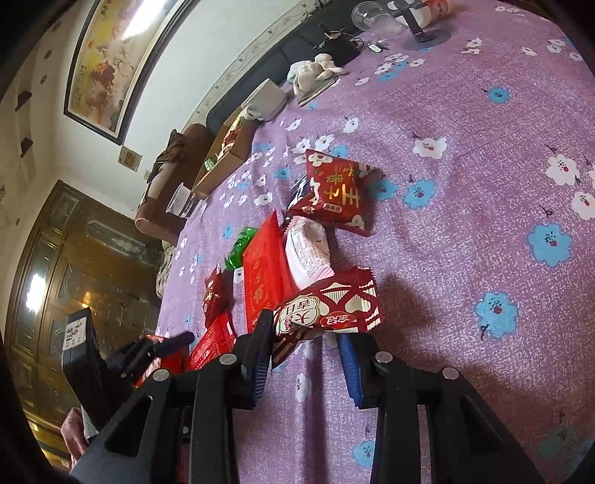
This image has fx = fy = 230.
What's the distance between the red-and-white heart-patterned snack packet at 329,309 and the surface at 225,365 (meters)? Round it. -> Close to 0.05 m.
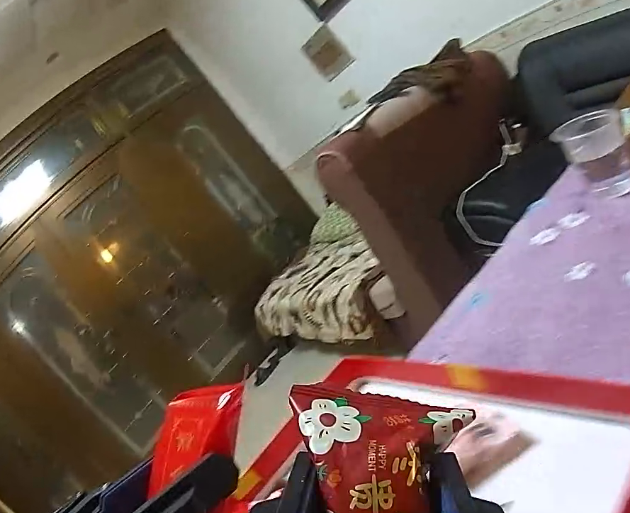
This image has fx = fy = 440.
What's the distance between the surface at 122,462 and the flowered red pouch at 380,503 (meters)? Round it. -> Close to 3.14 m.
